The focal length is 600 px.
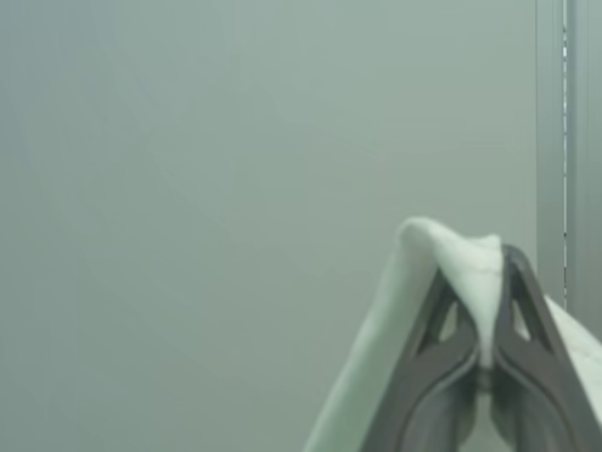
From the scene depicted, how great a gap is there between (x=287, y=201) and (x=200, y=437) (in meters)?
0.167

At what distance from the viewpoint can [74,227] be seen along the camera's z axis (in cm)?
41.0

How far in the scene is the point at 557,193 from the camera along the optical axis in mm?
434

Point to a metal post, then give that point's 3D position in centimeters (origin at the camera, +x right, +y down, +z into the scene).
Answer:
(567, 56), at (20.6, -13.5, 43.3)

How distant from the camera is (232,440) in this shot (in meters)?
0.423

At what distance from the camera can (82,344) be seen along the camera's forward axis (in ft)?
1.355

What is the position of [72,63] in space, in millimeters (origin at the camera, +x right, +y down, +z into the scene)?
(-134, -98, 405)

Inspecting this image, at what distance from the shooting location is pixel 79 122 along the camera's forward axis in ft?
1.336

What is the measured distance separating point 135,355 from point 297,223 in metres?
0.131

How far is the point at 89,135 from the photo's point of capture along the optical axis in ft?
1.338

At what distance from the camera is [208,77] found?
413mm

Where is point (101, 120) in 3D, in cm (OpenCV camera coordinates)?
(-11.8, -6.5, 40.8)

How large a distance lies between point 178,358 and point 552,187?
0.970 feet

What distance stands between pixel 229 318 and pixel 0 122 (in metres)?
0.177

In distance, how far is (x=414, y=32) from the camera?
16.70 inches
